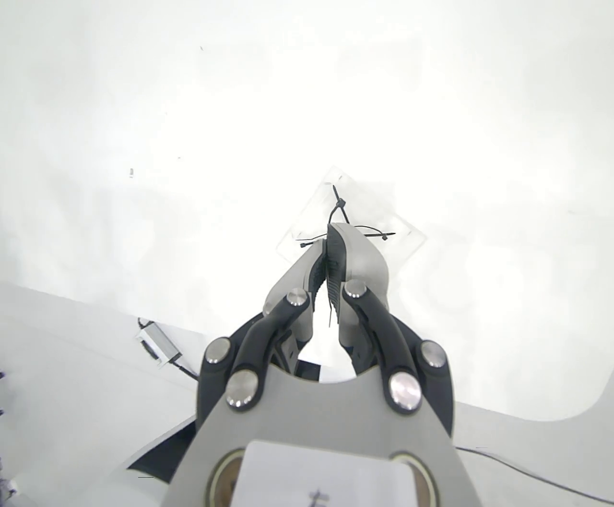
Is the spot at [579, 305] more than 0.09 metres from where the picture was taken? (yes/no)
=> Yes
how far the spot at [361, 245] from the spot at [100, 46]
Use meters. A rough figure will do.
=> Approx. 0.38 metres
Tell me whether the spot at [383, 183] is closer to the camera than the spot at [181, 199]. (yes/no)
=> Yes
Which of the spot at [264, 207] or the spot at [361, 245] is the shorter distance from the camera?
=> The spot at [361, 245]
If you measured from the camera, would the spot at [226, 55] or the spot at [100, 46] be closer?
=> The spot at [226, 55]
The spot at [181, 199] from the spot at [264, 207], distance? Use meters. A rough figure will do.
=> Approx. 0.11 metres
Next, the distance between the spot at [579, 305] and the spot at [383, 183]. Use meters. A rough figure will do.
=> Approx. 0.20 metres
